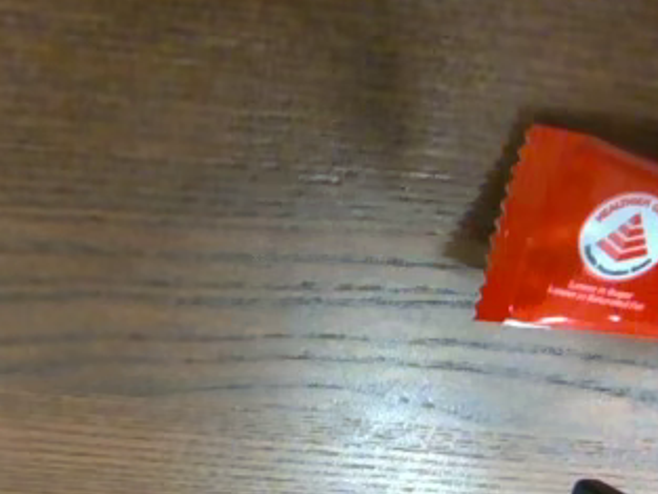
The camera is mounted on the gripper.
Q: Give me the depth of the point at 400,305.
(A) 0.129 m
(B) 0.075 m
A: (A)
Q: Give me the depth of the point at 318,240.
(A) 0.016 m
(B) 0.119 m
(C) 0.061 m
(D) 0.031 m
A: (B)
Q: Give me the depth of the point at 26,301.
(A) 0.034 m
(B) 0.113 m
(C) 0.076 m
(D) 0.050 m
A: (B)
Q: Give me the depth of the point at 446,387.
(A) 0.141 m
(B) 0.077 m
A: (A)
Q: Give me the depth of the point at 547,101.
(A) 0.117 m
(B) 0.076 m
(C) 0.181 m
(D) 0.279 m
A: (A)
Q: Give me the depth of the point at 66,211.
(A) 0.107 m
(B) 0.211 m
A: (A)
